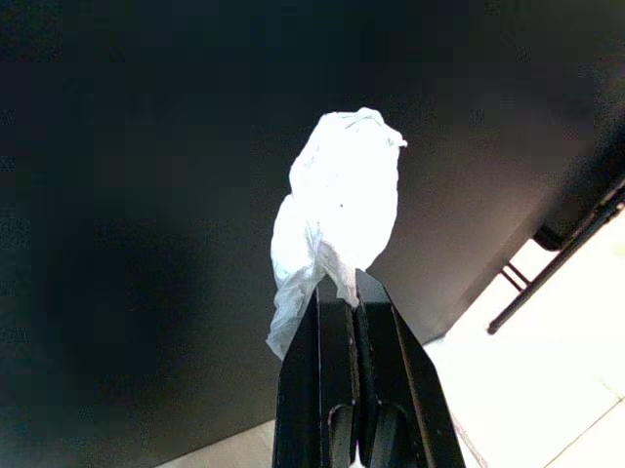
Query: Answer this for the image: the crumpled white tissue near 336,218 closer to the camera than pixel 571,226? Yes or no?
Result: yes
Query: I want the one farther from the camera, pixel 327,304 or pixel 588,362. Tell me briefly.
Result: Pixel 588,362.
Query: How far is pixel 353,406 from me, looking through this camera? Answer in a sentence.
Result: The depth is 6.6 cm.
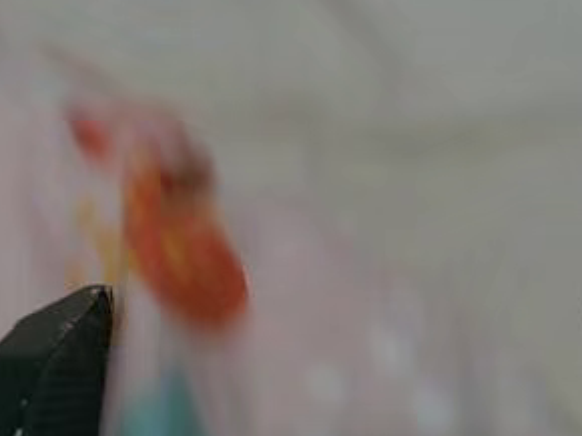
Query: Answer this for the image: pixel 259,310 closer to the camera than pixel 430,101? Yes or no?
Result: yes
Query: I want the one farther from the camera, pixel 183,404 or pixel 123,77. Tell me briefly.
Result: Pixel 123,77.
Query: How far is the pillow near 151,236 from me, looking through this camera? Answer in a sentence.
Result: The depth is 12.7 cm.
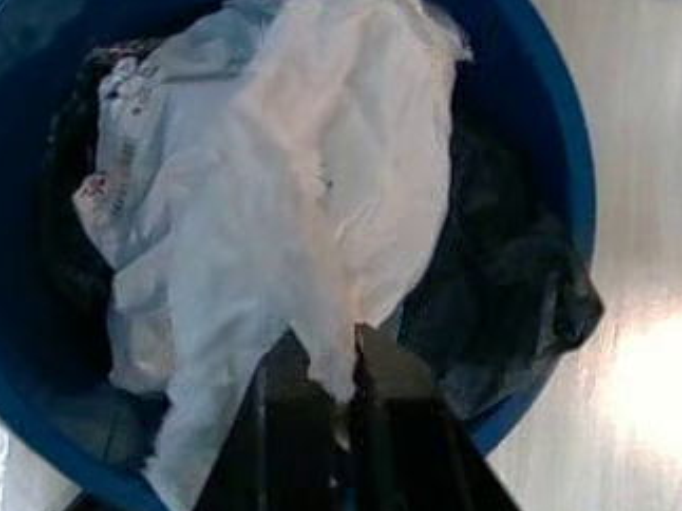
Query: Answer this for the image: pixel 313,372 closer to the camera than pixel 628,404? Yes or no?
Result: yes
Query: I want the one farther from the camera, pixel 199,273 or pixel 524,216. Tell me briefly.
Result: Pixel 524,216.
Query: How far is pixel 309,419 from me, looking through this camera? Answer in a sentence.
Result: The depth is 8.1 cm.
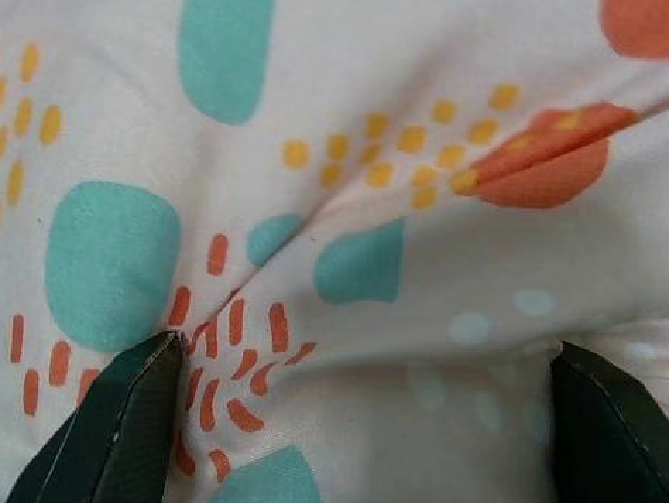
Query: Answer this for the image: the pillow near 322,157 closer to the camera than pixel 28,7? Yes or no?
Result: yes
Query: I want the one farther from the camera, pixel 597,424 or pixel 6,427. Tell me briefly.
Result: Pixel 6,427.
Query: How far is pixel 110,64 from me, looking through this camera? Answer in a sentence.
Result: The depth is 9.7 cm.
